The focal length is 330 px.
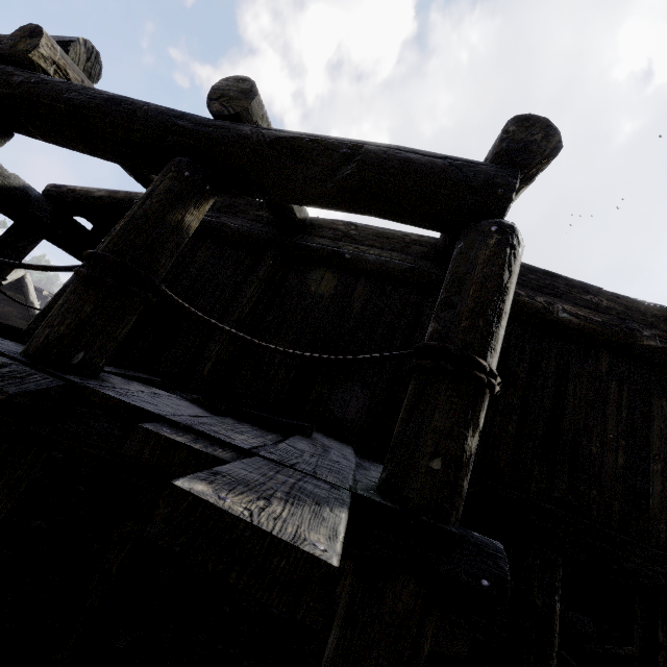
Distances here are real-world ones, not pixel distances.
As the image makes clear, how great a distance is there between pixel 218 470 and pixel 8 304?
70.6ft

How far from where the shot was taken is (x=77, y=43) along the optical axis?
3416mm

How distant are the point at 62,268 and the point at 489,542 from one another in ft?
10.2

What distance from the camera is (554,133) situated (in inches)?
89.2

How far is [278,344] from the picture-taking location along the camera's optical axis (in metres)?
4.26

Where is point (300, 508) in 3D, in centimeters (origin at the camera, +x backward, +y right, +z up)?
(-111, -11, -58)

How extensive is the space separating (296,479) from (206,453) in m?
0.42

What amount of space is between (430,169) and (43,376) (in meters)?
2.56

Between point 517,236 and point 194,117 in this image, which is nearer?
point 517,236

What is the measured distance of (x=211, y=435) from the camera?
166 cm

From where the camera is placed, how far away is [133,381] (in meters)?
2.84

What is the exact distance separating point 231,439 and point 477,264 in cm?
173

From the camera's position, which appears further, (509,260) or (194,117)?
(194,117)

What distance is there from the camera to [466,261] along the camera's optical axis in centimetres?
207

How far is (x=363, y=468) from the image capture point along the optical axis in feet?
8.52

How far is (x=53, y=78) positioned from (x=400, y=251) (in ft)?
12.8

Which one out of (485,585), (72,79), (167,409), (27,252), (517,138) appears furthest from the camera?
(27,252)

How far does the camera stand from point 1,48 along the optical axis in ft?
10.0

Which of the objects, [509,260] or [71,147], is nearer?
[509,260]

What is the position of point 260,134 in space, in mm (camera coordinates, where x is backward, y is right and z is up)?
(-2389, -526, 1422)

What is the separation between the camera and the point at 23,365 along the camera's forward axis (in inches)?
71.2

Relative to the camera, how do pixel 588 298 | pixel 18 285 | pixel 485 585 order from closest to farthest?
1. pixel 485 585
2. pixel 588 298
3. pixel 18 285

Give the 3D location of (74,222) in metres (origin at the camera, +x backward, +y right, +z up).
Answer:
(-6.21, -4.83, 2.07)
